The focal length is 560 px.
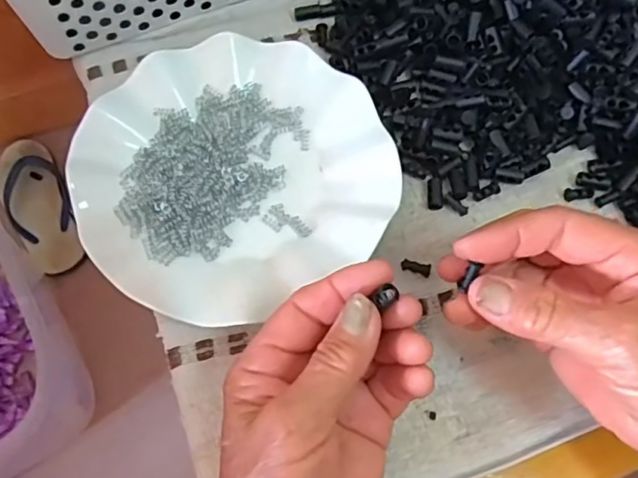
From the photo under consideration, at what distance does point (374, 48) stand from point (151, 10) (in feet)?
0.488

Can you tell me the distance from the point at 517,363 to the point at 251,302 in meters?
0.147

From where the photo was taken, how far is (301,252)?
0.322m

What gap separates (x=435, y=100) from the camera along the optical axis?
367mm

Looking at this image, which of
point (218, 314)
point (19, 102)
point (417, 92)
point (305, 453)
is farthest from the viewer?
point (19, 102)

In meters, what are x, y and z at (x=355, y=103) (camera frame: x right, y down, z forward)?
(0.023, -0.084, 0.349)

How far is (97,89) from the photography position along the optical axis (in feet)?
1.212

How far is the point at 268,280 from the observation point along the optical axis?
31.2 centimetres

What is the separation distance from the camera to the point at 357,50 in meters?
0.362

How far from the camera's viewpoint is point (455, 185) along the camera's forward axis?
34.6cm

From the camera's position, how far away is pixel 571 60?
1.193ft

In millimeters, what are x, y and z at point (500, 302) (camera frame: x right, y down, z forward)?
(77, 27, 246)

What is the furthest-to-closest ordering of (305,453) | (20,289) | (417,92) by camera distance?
(20,289) → (417,92) → (305,453)

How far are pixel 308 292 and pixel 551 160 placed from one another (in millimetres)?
200

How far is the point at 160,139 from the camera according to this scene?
34.2cm

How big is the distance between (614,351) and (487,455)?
103mm

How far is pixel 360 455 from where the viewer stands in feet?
0.835

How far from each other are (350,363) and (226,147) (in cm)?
17.1

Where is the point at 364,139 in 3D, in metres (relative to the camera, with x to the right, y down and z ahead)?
(0.028, -0.061, 0.345)

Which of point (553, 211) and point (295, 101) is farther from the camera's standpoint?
point (295, 101)

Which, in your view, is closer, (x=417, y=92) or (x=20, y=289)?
(x=417, y=92)

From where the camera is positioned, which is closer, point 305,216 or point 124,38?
point 305,216

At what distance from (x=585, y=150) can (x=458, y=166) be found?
0.086 metres
